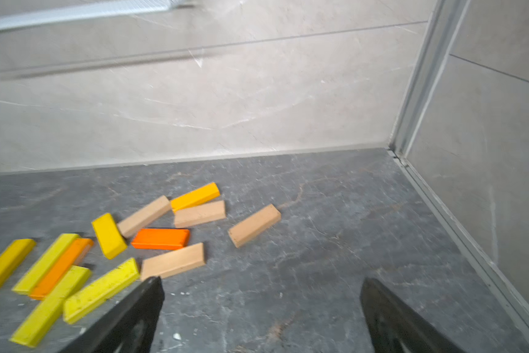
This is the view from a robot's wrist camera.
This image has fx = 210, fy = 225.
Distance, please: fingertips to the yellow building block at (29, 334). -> Estimated at 14 inches.
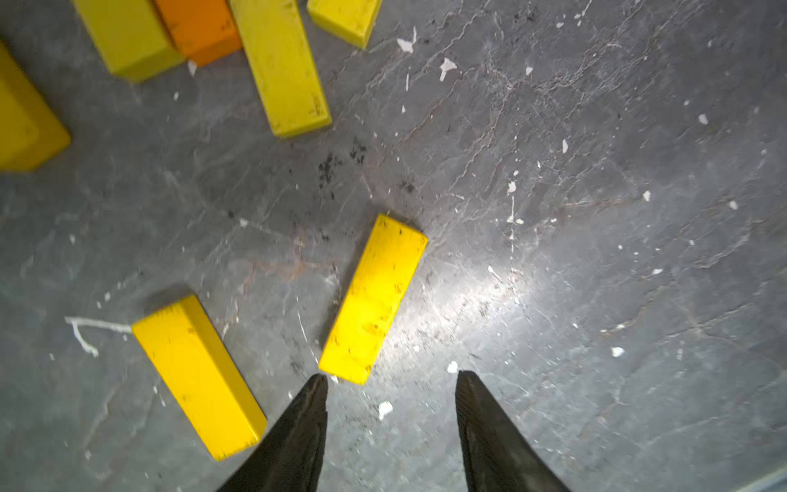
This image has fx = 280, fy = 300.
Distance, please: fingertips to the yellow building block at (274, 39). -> Estimated at 6 inches.
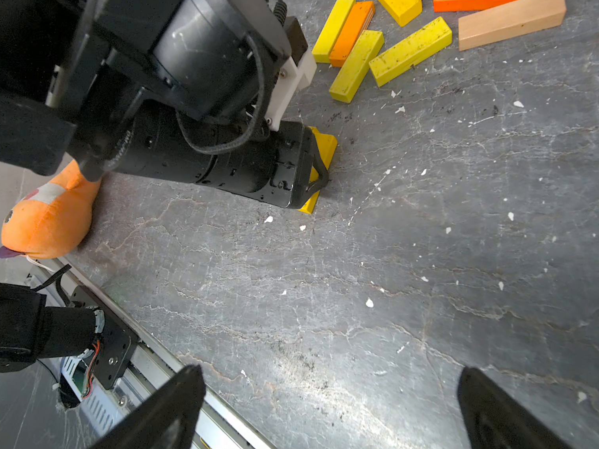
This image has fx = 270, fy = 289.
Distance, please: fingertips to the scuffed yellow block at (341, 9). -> Estimated at 17 inches.
